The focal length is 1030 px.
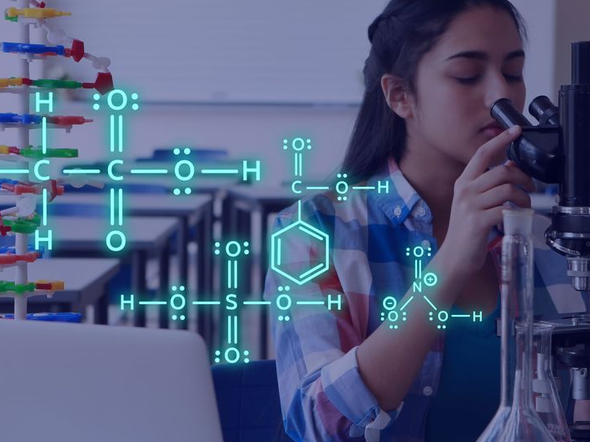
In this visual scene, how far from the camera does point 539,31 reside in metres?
5.73

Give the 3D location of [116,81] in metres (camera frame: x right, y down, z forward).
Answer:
(-0.20, -0.15, 1.14)

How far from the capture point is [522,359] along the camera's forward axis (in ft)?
2.46

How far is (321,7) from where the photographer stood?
6.01 metres

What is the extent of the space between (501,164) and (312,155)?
0.88 feet

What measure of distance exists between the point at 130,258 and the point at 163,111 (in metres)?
3.17

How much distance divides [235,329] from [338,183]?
20cm

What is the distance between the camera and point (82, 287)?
1874 mm

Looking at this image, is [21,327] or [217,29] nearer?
[21,327]

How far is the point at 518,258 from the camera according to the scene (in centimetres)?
74

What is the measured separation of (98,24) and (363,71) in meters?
0.71

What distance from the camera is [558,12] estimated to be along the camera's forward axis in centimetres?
620

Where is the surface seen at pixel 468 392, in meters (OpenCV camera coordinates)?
(0.20, 0.20, 1.18)

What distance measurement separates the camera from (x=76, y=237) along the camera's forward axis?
2566mm

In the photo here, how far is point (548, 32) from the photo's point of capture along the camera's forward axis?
18.9 ft

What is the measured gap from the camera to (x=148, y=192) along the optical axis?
3.45 m

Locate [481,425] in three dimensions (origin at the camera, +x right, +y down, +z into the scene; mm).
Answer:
(216, 238, 1178)

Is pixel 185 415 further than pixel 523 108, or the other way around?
pixel 523 108

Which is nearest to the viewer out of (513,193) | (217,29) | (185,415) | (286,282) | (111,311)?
(185,415)

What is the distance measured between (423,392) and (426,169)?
0.26m

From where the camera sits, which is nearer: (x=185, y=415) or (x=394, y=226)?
(x=185, y=415)

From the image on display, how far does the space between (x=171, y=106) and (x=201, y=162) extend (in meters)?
4.83

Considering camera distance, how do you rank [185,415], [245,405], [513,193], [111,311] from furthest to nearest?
[111,311] → [245,405] → [513,193] → [185,415]
